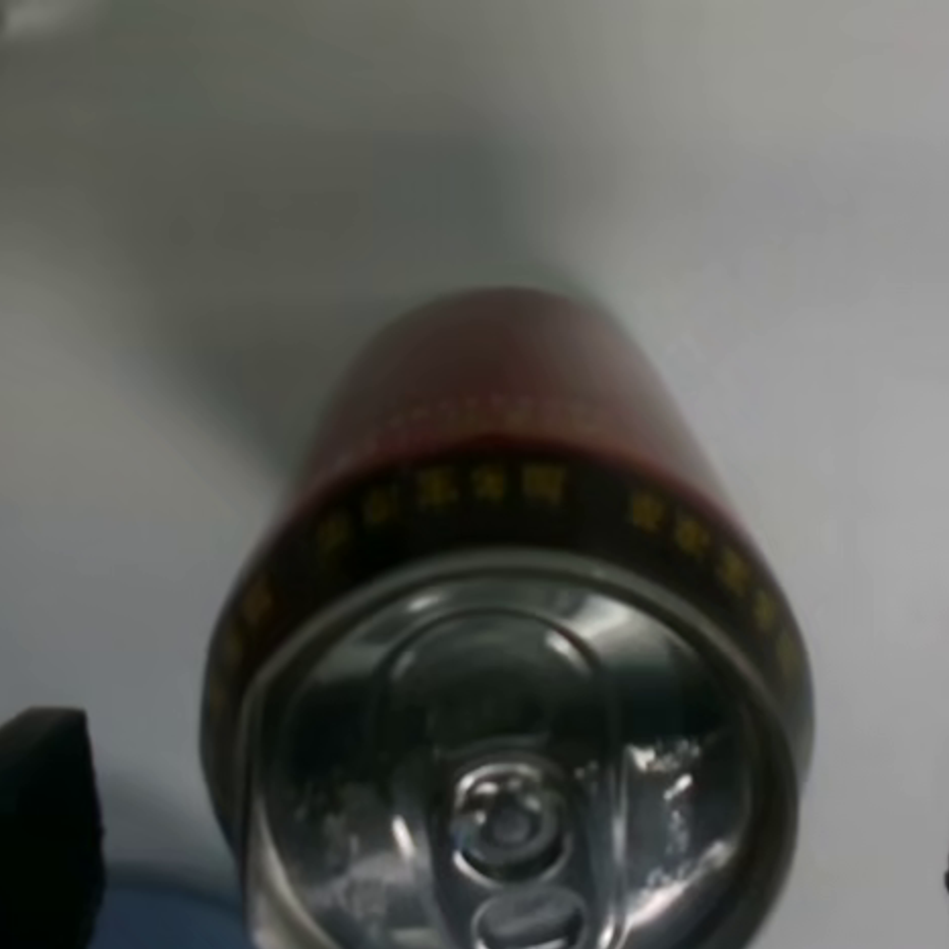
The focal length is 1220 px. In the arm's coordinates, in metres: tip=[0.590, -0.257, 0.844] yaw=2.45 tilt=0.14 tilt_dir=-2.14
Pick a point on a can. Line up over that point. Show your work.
Can: pixel (506, 732)
Where the gripper would land: (546, 810)
Gap right in the image ≈ -0.004 m
Gap up in the image ≈ 0.011 m
Image right, in the arm's axes = (cos(yaw), sin(yaw)) = (cos(2.45), sin(2.45)) = (-0.770, 0.638)
Image up, in the arm's axes = (-sin(yaw), cos(yaw)) = (-0.638, -0.770)
Move = gap right * image right + gap up * image up = -0.004 * (-0.770, 0.638) + 0.011 * (-0.638, -0.770) = (-0.004, -0.011) m
Goal = tip + move = (0.590, -0.257) + (-0.004, -0.011) = (0.586, -0.268) m
Length of the move = sqrt((-0.004)^2 + (-0.011)^2) = 0.012 m
Lined up already (within 0.02 m)? 0.012 < 0.02, so yes
